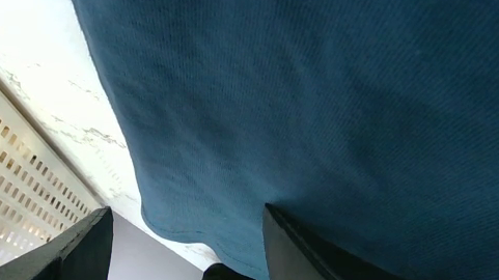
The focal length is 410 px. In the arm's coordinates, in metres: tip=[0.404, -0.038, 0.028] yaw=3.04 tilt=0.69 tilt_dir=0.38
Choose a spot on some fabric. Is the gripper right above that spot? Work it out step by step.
Fabric: at (309, 62)
Where the gripper would land: (201, 193)
Gap right in the picture ≈ 0.017 m
Gap up in the picture ≈ 0.084 m
Picture right, in the arm's axes = (cos(yaw), sin(yaw)) = (cos(3.04), sin(3.04)) = (-0.995, 0.101)
Picture up, in the arm's axes = (-sin(yaw), cos(yaw)) = (-0.101, -0.995)
Move = gap right * picture right + gap up * picture up = 0.017 * (-0.995, 0.101) + 0.084 * (-0.101, -0.995) = (-0.025, -0.082) m
Target = tip + move = (0.404, -0.038) + (-0.025, -0.082) = (0.379, -0.120) m
Distance to move = sqrt((-0.025)^2 + (-0.082)^2) = 0.086 m
Lined up (within 0.02 m)? 0.086 >= 0.02, so no
